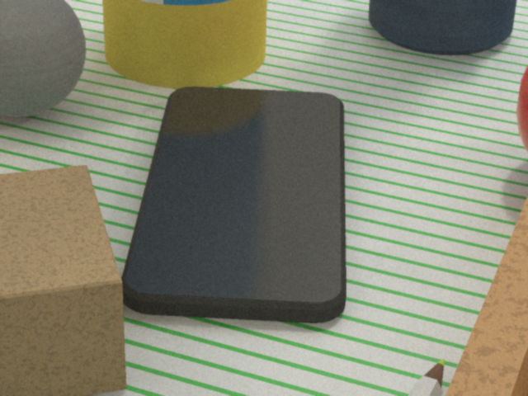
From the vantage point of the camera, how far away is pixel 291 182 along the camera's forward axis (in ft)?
1.51

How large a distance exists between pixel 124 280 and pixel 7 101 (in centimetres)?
12.3

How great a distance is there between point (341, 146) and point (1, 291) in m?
0.18

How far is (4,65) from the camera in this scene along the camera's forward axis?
48.2 centimetres

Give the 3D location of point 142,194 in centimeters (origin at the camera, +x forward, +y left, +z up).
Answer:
(46.7, 4.7, 0.1)

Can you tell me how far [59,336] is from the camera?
1.156ft

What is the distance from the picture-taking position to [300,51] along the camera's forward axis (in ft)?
1.91

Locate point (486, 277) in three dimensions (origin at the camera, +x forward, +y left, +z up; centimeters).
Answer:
(42.6, -7.8, -2.8)

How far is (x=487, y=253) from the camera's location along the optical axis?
43.9 cm

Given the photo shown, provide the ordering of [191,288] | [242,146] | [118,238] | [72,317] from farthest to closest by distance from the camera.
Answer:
[242,146] > [118,238] > [191,288] > [72,317]

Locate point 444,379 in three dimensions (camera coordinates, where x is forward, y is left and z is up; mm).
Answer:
(379, -56, -56)

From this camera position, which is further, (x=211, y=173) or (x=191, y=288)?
(x=211, y=173)

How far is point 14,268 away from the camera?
1.154 ft

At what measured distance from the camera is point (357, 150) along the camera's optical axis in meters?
0.50

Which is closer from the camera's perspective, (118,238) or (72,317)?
(72,317)

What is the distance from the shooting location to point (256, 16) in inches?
21.56

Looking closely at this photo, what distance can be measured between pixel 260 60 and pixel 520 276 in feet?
0.94

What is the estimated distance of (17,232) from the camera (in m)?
0.37

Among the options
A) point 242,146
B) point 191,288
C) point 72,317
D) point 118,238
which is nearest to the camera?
point 72,317

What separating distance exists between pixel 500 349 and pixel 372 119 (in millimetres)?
261

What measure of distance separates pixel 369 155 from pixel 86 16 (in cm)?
18.9

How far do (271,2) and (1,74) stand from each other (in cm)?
19.2

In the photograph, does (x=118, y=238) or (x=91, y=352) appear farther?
(x=118, y=238)
